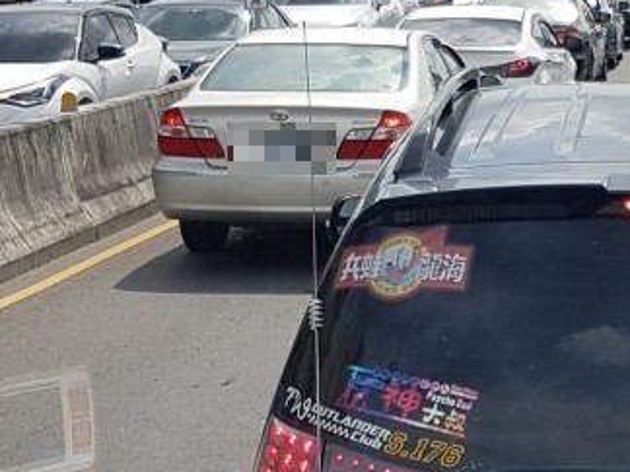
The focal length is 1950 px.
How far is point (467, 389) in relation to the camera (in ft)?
11.9

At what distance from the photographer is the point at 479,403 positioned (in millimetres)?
3609

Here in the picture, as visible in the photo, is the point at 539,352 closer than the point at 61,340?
Yes

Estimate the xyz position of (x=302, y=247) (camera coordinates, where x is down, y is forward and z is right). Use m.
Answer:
(0.09, 14.27, -0.09)

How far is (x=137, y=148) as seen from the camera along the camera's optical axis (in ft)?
54.5

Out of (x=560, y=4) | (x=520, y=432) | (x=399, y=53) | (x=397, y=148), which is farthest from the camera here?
(x=560, y=4)

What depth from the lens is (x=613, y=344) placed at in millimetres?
3601

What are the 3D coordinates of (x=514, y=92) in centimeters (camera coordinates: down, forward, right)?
(-36, 487, 50)

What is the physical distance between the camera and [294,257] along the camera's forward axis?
13816 mm

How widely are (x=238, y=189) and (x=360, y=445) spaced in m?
9.39

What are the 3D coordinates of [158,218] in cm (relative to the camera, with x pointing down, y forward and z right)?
(-14, 1629, -129)

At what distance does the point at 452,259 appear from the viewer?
12.3ft

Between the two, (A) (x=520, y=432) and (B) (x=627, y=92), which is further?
(B) (x=627, y=92)

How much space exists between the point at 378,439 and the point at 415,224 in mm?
455

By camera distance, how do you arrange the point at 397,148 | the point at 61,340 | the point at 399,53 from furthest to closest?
the point at 399,53 > the point at 61,340 > the point at 397,148

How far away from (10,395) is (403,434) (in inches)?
236

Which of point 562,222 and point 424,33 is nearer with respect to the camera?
point 562,222

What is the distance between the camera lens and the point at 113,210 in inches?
612

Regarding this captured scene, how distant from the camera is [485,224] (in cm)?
378

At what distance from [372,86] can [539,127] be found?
884 cm

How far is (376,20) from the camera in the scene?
31.4 metres

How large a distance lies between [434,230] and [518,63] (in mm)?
16543

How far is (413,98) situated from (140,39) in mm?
8781
